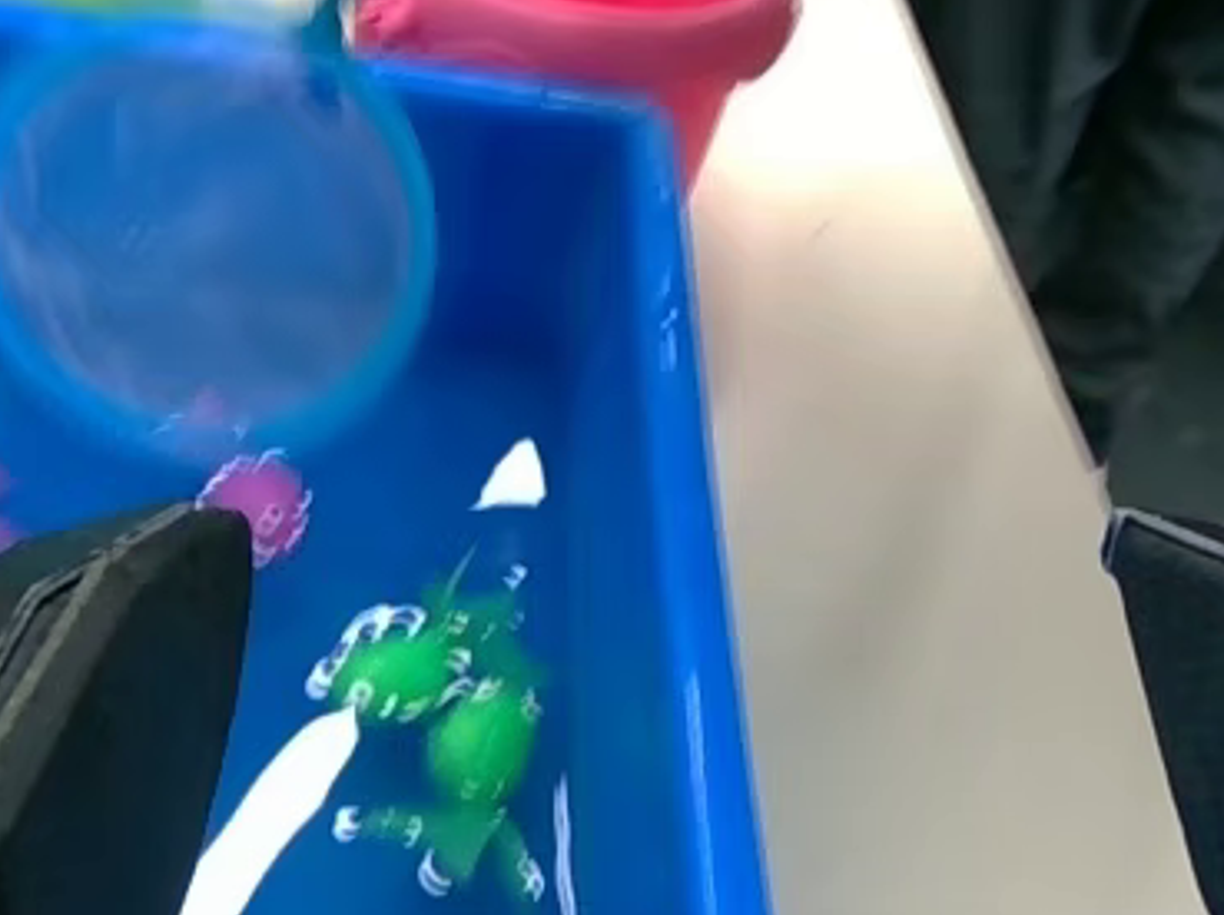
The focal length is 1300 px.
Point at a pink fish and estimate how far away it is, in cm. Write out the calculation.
Location: (253, 485)
Endpoints: (225, 463), (296, 538)
Apparent size = √((296 - 225)² + (538 - 463)²) = 103 px
Actual size ≈ 1.8 cm
Depth = focal length · actual size / apparent size = 1300 · 1.8 / 103 = 22.7 cm
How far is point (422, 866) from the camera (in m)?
0.20
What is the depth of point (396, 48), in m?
0.25
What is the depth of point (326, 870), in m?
0.20
